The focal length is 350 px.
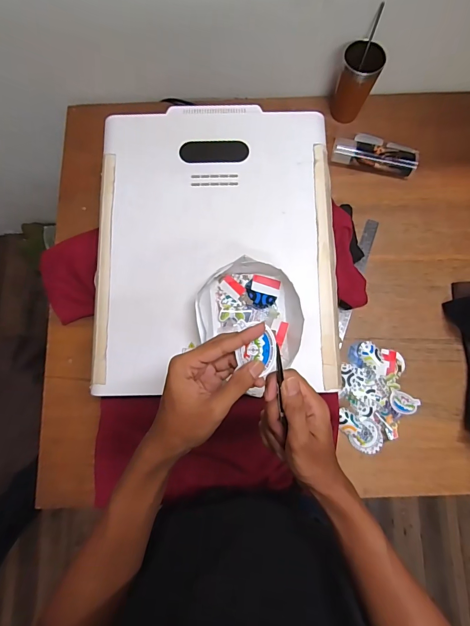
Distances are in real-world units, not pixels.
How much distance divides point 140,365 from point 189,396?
24.9 cm

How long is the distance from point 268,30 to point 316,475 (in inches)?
34.44

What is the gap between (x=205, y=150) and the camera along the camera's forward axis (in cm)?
63.4

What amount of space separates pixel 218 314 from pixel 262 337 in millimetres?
215

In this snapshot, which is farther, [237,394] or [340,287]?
[340,287]

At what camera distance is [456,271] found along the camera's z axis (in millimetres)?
770

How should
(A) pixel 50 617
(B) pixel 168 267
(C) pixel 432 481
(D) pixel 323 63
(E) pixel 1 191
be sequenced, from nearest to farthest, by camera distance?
(A) pixel 50 617, (B) pixel 168 267, (C) pixel 432 481, (D) pixel 323 63, (E) pixel 1 191

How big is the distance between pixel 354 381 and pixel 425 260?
30.6 cm

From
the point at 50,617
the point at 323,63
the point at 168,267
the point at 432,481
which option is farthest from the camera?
the point at 323,63

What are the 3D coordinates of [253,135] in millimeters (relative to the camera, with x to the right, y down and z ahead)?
(33, -318, 633)

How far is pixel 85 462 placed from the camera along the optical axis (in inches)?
28.62

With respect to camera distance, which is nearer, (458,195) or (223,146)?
(223,146)

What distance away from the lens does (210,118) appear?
0.65 metres

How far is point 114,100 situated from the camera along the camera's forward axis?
86.7 centimetres

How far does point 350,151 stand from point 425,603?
2.557 ft

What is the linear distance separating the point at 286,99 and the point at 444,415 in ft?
2.63

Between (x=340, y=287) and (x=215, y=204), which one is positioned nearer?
(x=215, y=204)

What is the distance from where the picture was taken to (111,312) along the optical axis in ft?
1.91

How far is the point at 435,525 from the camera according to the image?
1.41 metres

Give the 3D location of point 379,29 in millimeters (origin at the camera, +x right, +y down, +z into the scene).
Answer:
(283, -554, 692)

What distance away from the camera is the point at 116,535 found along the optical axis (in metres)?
0.34

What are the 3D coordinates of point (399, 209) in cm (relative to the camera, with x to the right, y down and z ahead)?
(37.3, -23.4, 80.4)

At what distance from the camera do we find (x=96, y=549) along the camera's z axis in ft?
1.12
